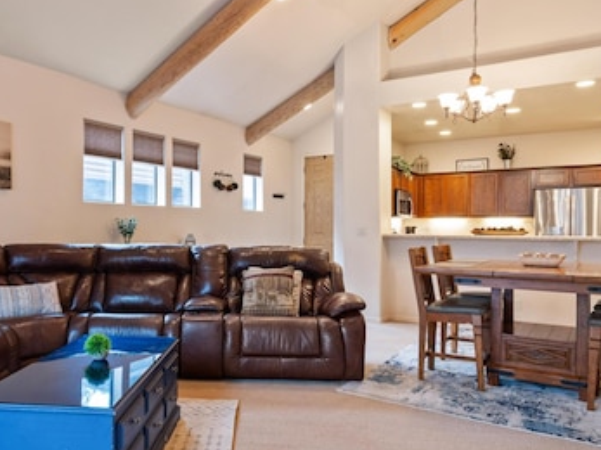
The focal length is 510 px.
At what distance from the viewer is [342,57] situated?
649cm

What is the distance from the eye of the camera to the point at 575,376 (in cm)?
370

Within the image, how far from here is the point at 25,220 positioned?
5.00m

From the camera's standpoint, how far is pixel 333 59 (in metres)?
7.13

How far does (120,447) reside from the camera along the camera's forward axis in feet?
6.48

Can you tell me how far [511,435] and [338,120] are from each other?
4.28 meters

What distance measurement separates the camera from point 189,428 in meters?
2.92

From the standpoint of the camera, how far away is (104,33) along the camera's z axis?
5.01 m

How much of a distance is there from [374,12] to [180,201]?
12.3 ft

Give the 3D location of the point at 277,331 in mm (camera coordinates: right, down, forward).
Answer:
(-188, 769, 3826)

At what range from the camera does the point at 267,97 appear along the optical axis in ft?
26.0

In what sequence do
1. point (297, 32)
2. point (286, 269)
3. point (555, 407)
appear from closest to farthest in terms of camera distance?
point (555, 407) → point (286, 269) → point (297, 32)

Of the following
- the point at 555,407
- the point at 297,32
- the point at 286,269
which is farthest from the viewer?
the point at 297,32

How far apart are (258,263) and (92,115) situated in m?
2.99

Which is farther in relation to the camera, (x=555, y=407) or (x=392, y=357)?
(x=392, y=357)

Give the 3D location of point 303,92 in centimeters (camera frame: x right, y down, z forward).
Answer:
(2, -211, 803)

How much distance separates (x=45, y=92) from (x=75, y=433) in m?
4.40

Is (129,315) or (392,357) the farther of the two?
(392,357)

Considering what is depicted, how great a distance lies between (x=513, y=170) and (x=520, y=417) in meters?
5.27

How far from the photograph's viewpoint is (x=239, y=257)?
4.53 m

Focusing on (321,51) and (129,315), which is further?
(321,51)

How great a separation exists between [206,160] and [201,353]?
463 centimetres

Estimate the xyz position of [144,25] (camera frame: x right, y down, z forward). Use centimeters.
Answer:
(-165, -212, 510)
